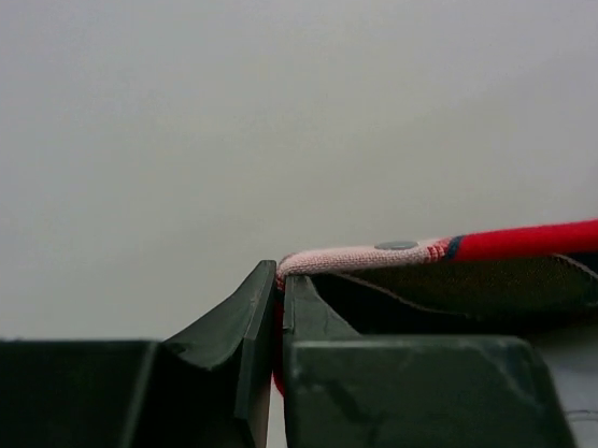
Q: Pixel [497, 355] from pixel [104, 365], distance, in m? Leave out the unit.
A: 0.032
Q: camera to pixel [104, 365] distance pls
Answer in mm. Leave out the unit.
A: 34
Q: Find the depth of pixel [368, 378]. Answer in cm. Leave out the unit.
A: 3.2
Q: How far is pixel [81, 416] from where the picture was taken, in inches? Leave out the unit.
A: 1.2
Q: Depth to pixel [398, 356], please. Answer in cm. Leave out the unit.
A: 3.5
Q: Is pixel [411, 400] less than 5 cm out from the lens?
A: yep
